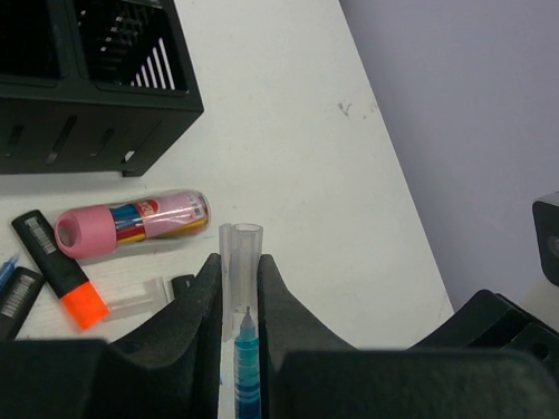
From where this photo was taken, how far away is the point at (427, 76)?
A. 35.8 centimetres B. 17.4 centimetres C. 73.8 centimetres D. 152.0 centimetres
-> C. 73.8 centimetres
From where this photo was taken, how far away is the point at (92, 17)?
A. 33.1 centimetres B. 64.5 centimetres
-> A. 33.1 centimetres
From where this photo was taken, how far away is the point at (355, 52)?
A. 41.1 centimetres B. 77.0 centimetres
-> B. 77.0 centimetres
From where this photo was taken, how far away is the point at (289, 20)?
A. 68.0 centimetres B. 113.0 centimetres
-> A. 68.0 centimetres
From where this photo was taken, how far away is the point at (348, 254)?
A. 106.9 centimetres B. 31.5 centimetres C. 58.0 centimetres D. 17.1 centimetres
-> C. 58.0 centimetres
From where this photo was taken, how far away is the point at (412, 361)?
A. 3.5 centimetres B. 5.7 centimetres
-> A. 3.5 centimetres
